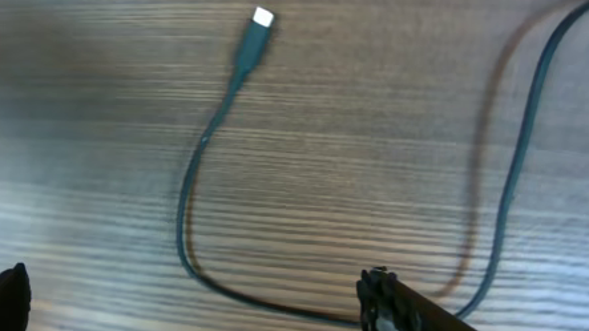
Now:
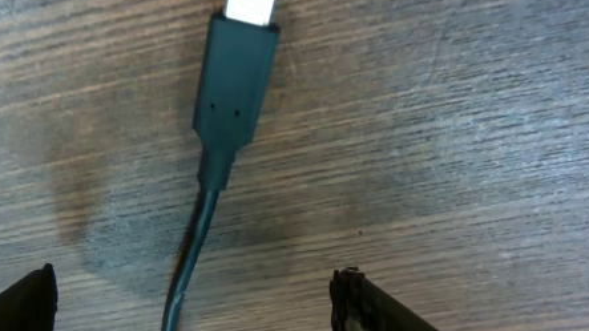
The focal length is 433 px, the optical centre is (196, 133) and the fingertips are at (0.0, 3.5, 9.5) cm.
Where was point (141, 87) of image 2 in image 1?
[217, 41]
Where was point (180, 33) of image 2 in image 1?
[235, 24]
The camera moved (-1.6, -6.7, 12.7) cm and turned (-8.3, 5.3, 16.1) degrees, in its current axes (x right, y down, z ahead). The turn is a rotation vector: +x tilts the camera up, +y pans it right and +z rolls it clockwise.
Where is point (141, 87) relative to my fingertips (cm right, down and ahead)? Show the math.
Same point in image 1: (217, 41)
Lens distortion: small
Without the rotation = (217, 41) rotated by (8.3, -5.3, -16.1) degrees = (141, -23)
Parallax in y = -23 - 87 = -110 px
Pixels from centre = -23 - 133 = -156 px
Depth = (focal length * move down - pixels from centre * move ahead) / parallax = (433 * (-6.7) - (-156) * 12.7) / (-110) = (-2901.1 - (-1981.2)) / (-110) = -919.9 / (-110) = 8.4 cm
Right of the camera = (x - centre x) * depth / focal length = (141 - 196) * 8.4 / 433 = -1.1 cm
Down from the camera = (y - centre y) * depth / focal length = (87 - 133) * 8.4 / 433 = -0.9 cm
From the fingertips = (right, down, depth) - fingertips = (-1.1, -0.9, 8.4) - (0.0, 3.5, 9.5) = (-1.1, -4.4, -1.1) cm
Between the fingers? no
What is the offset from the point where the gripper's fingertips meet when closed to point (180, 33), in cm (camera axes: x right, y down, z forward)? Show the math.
Same point in image 1: (235, 24)
Lens distortion: small
Without the rotation = (235, 24) rotated by (8.3, -5.3, -16.1) degrees = (154, -46)
Parallax in y = -46 - 33 = -79 px
Pixels from centre = -46 - 133 = -179 px
Depth = (focal length * move down - pixels from centre * move ahead) / parallax = (433 * (-6.7) - (-179) * 12.7) / (-79) = (-2901.1 - (-2273.3)) / (-79) = -627.8 / (-79) = 7.9 cm
Right of the camera = (x - centre x) * depth / focal length = (180 - 196) * 7.9 / 433 = -0.3 cm
Down from the camera = (y - centre y) * depth / focal length = (33 - 133) * 7.9 / 433 = -1.8 cm
From the fingertips = (right, down, depth) - fingertips = (-0.3, -1.8, 7.9) - (0.0, 3.5, 9.5) = (-0.3, -5.3, -1.6) cm
Between the fingers? no
